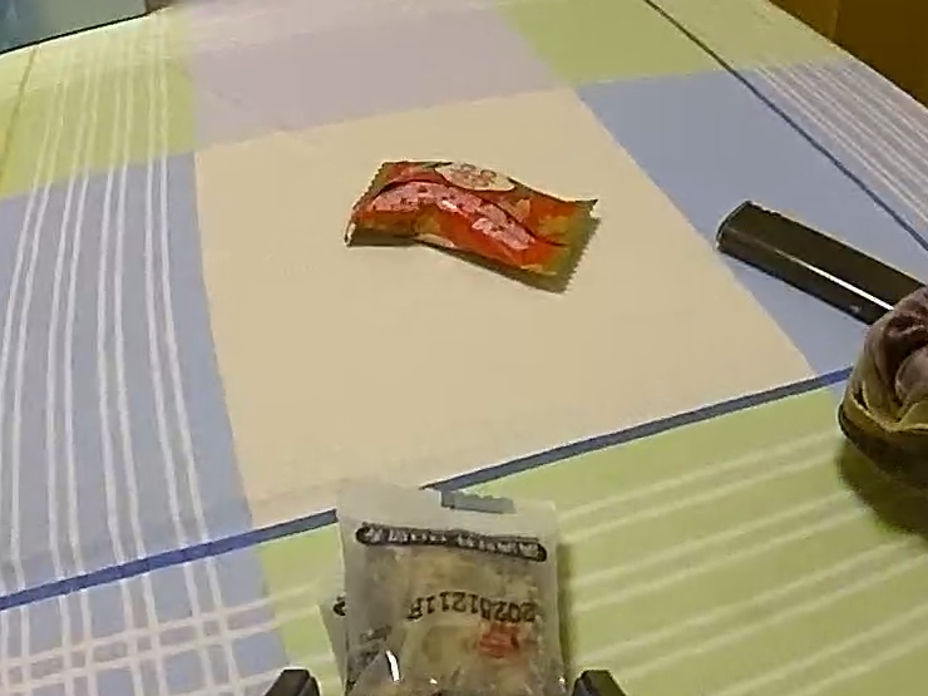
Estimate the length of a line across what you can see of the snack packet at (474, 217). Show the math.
Physical size ~ 6.6 cm
Edges: (364, 195), (584, 239)
Size in the image = sqrt((584 - 364)**2 + (239 - 195)**2) = 224 px
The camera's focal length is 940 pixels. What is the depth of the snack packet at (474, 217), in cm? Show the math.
Distance = focal length * physical size / size in the image = 940 * 6.6 / 224 = 27.7 cm
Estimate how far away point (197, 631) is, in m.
0.18
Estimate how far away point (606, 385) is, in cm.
22.9
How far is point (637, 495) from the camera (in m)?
0.20
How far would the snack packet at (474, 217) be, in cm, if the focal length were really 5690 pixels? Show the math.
Distance = focal length * physical size / size in the image = 5690 * 6.6 / 224 = 167.7 cm
